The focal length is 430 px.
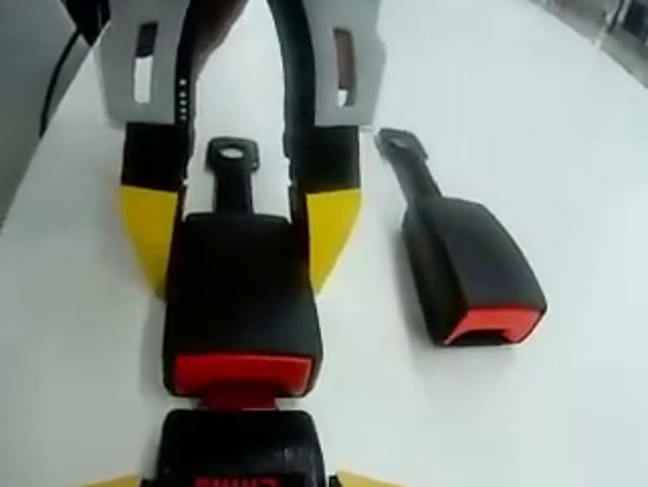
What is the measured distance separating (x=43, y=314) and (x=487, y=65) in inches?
19.63

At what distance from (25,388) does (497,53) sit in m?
0.593

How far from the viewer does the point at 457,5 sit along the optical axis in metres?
0.628

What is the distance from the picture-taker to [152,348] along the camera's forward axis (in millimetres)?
153

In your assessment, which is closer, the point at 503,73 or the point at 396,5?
the point at 503,73

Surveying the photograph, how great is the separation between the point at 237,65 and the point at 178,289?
0.865 ft

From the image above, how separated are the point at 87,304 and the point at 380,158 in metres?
0.203

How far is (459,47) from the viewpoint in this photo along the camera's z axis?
1.544 ft

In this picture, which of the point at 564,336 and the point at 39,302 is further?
the point at 564,336

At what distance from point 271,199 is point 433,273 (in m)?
0.094

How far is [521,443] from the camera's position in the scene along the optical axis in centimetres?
16.3

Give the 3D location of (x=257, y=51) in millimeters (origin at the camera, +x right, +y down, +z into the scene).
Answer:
(-54, -183, 374)

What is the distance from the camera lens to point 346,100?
15.4 centimetres

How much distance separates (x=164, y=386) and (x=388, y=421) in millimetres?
88

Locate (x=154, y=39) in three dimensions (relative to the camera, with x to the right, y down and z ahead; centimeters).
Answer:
(-5.2, -7.1, 12.5)

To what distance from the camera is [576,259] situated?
0.892ft

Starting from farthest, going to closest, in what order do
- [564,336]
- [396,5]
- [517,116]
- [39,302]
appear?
[396,5]
[517,116]
[564,336]
[39,302]

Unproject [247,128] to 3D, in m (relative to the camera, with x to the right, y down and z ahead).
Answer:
(-0.048, -0.077, 0.274)

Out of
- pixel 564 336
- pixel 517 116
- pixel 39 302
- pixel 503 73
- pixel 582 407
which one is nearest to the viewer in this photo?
pixel 39 302

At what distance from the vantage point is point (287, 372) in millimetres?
135

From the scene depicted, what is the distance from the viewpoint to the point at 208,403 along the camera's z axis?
13.0cm

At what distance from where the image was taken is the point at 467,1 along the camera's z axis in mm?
671

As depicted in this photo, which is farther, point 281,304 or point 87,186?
point 87,186
